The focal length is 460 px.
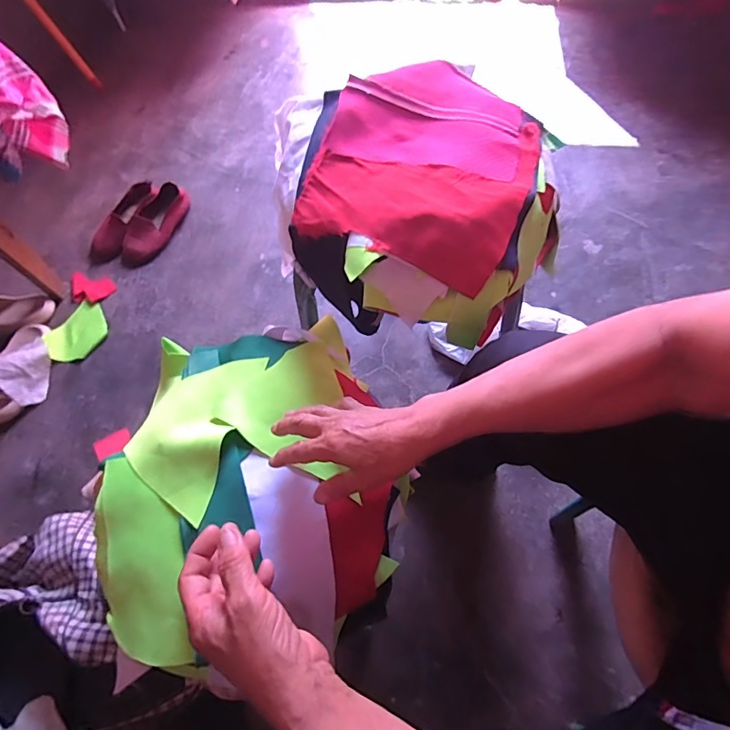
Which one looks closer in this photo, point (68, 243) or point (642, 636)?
point (642, 636)

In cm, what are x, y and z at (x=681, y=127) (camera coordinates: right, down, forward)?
(78.5, -58.9, 115.0)

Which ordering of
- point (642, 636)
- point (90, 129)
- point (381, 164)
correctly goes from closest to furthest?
point (642, 636)
point (381, 164)
point (90, 129)

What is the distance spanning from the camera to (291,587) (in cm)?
43.3

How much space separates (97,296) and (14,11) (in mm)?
1149

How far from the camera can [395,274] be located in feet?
1.529

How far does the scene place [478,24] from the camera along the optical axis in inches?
60.38

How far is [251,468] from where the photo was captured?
472mm

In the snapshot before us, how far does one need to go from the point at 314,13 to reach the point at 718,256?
137.1 cm

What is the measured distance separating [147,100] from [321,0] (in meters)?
0.654

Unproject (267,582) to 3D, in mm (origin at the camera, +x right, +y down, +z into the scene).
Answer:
(-78, 174, 371)

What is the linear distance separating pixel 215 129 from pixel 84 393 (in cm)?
78.8

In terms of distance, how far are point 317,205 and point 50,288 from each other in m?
0.763

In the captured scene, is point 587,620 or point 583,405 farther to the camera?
point 587,620

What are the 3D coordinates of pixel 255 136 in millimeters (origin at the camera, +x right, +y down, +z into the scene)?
(-287, -597, 1215)

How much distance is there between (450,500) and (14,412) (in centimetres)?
81.3

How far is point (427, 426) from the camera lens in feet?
1.199

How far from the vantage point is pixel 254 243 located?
1.056 m

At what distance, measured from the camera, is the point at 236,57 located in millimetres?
1393

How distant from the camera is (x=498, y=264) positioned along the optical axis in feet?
1.542

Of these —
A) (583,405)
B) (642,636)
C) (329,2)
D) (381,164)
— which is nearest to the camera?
(583,405)

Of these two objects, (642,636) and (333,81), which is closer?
(642,636)

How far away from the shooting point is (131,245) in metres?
1.030
